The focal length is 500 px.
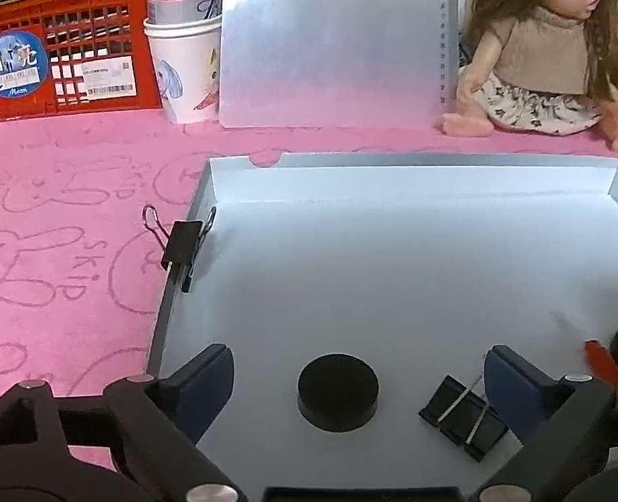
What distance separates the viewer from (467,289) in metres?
0.26

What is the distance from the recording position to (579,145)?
41.7 centimetres

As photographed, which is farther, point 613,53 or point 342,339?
point 613,53

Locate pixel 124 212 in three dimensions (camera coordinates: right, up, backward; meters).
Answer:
(-0.127, 0.025, -0.327)

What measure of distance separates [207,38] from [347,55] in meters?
0.13

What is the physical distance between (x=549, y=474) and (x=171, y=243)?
208 mm

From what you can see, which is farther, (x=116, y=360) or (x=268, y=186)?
(x=268, y=186)

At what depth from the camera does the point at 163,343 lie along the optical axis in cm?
20.0

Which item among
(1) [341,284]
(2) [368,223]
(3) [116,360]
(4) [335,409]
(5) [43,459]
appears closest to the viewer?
(5) [43,459]

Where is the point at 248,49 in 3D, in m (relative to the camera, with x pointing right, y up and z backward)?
(-0.056, 0.178, -0.417)

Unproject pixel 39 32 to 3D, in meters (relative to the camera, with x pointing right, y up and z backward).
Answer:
(-0.295, 0.227, -0.442)

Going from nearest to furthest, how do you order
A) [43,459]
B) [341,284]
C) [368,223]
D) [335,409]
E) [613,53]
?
[43,459] → [335,409] → [341,284] → [368,223] → [613,53]

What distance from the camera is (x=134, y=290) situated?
26.4cm

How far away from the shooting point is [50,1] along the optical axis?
419 mm

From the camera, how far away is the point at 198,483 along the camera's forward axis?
6.5cm

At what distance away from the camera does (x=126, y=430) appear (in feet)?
0.26

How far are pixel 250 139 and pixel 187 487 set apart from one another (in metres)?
0.38

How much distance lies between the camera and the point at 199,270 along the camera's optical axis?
0.27 meters

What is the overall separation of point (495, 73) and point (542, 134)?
77 mm

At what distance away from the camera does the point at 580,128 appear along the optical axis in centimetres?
42.4

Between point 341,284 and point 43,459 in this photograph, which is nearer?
point 43,459

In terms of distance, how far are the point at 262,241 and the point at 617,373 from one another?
8.06 inches

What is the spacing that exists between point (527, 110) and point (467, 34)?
9.7 cm
